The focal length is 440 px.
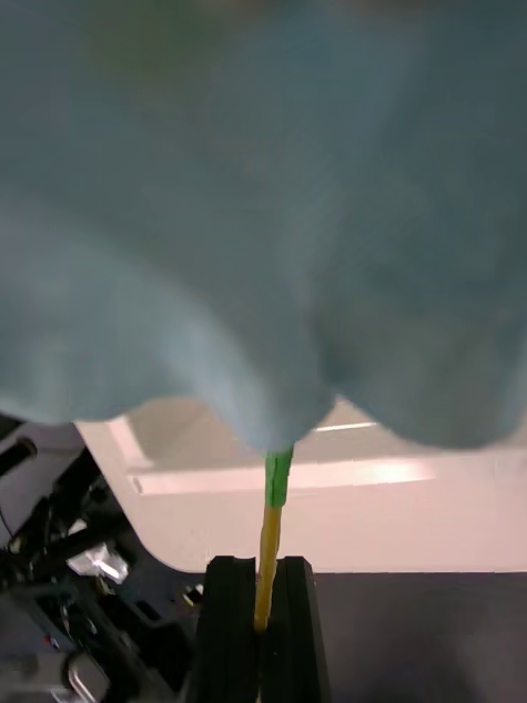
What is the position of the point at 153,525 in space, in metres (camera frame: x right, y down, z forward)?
(-0.117, 0.186, 0.462)

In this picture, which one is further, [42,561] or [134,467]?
[42,561]

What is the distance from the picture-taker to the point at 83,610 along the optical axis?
1.71 m

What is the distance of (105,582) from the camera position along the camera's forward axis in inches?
63.76

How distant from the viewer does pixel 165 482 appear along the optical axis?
25.1 cm

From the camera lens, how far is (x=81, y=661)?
166.2 centimetres

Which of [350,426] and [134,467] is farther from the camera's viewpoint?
[134,467]

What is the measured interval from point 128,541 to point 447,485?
4.616 ft

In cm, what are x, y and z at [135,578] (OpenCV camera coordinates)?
(-45.5, 81.1, 153.8)

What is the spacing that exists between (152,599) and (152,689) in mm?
511

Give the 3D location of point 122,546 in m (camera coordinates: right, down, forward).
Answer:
(-0.487, 0.675, 1.493)

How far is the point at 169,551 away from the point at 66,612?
1.76m

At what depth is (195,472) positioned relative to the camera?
24.2cm

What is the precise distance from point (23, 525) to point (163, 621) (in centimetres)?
129.3

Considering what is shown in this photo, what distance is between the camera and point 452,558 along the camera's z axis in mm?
351

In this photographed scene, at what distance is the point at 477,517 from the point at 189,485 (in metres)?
0.23

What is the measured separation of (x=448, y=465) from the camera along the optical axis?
0.619 feet

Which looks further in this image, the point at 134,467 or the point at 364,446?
the point at 134,467

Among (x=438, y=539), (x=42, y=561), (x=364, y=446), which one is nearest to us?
(x=364, y=446)

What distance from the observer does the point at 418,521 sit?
0.35 metres

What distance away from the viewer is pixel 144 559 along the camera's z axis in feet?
4.86

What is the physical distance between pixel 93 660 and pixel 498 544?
1.96 meters

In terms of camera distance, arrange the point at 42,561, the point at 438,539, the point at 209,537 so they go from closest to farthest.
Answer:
the point at 438,539 < the point at 209,537 < the point at 42,561
